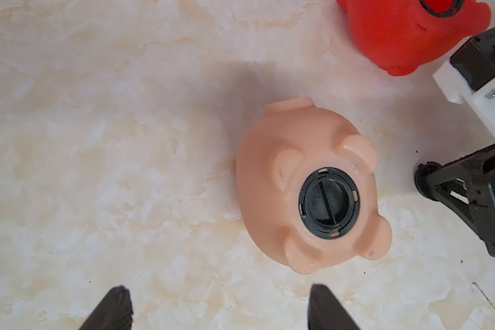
Is the red pig's pixel column index in the image higher than the seated plug's?
(A) no
(B) yes
-> B
A list of the two items meant to run from left to right was accidentally written right to left. Which item heads that mistaken list, the red pig or the seated plug?
(A) the seated plug
(B) the red pig
-> B
